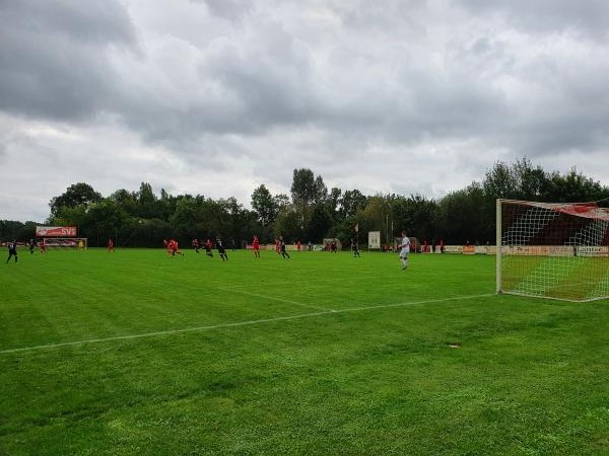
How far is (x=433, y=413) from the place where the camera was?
189 inches

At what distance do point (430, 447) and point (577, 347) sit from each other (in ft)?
15.3

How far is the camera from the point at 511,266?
91.5 feet

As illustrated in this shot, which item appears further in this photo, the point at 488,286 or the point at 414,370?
the point at 488,286

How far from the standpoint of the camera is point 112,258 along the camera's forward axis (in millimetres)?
40250

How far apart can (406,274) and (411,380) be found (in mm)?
16737

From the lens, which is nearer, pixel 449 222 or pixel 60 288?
pixel 60 288

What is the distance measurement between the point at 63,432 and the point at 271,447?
76.9 inches

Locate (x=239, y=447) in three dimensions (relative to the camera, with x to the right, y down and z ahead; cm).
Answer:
(-55, 184, 412)

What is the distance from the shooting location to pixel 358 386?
564cm

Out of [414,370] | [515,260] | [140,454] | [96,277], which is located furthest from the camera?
[515,260]

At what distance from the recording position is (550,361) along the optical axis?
263 inches

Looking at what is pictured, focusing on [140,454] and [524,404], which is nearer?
[140,454]

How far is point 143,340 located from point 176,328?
1.11 m

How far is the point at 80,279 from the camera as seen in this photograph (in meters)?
20.2

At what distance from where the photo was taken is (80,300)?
13484mm

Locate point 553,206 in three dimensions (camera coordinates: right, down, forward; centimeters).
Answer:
(764, -67, 1509)

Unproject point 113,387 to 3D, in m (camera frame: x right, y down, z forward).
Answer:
(-2.21, 1.85, 5.70)

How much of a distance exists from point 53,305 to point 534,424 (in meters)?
11.7

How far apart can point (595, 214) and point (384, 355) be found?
14.0 m

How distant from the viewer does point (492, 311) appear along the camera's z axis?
11.0m

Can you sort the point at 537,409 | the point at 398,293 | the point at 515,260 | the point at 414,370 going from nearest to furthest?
the point at 537,409, the point at 414,370, the point at 398,293, the point at 515,260

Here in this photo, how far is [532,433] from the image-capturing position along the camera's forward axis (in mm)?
4332
